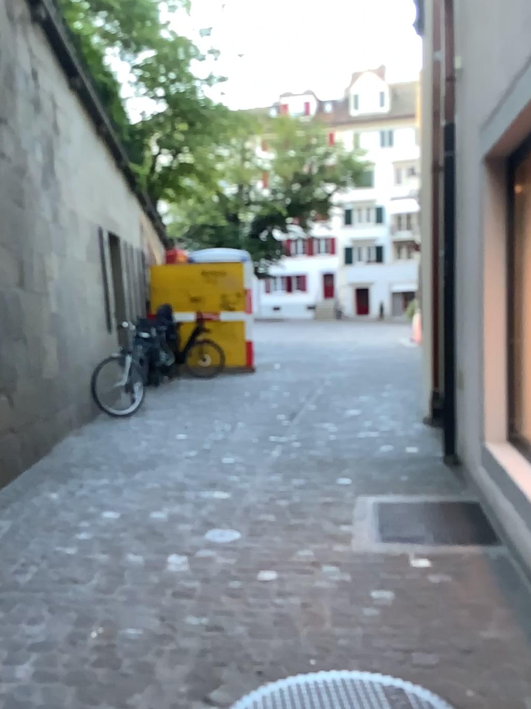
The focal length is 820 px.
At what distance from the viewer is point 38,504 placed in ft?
16.1

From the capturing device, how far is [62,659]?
9.43 feet

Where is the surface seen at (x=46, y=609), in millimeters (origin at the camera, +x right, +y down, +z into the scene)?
(-895, 1042, 3323)

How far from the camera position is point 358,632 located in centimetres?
308

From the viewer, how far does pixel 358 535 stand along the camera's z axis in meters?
4.28

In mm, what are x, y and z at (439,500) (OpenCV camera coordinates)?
(1044, 875, 4945)

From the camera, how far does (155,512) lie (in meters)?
4.76

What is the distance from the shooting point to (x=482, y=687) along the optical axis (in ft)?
8.56

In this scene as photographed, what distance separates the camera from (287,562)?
3895 millimetres

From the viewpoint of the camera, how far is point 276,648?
2.97 metres

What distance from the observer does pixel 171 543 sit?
4200 mm
